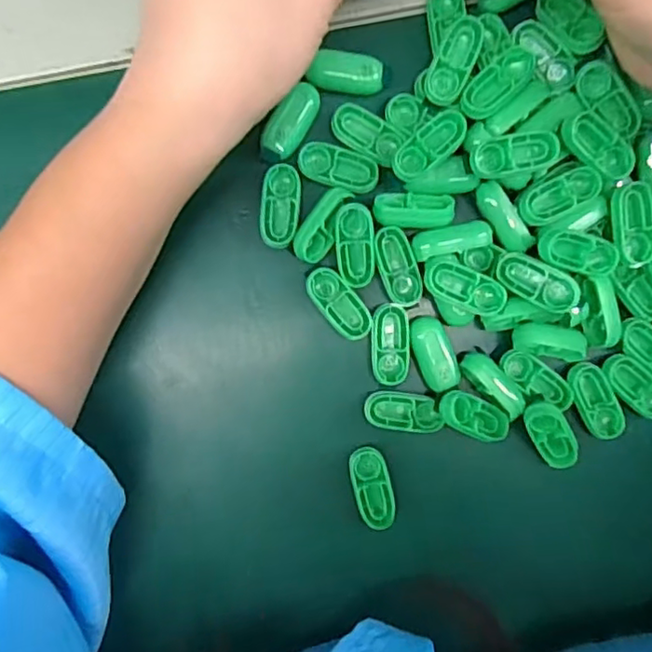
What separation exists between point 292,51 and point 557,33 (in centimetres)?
12.6

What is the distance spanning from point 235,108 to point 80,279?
73 millimetres

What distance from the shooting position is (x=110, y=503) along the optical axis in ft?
0.749

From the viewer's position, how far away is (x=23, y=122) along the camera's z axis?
0.829ft

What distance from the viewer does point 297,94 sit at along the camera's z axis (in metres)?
0.249

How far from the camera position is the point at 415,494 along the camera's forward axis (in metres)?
0.279

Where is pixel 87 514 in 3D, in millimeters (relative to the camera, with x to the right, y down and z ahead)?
(-85, 67, 215)

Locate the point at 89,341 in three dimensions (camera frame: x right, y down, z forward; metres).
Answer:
(-0.082, 0.005, 0.212)

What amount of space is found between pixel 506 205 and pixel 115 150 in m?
0.154

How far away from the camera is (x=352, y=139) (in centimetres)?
25.4

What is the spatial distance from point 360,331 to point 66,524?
0.132 m

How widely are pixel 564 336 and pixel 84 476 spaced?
19.7cm

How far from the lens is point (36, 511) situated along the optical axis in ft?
0.645

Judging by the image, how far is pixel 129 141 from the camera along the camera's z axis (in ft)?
0.614

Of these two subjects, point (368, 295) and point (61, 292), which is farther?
point (368, 295)

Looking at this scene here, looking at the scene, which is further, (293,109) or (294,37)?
(293,109)

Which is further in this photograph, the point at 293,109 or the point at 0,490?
the point at 293,109

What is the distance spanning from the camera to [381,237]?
0.839 ft

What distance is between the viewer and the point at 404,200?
0.844ft

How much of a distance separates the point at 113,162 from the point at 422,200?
0.128 meters

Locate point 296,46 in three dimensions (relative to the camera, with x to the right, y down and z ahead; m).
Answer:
(-0.009, -0.088, 0.191)
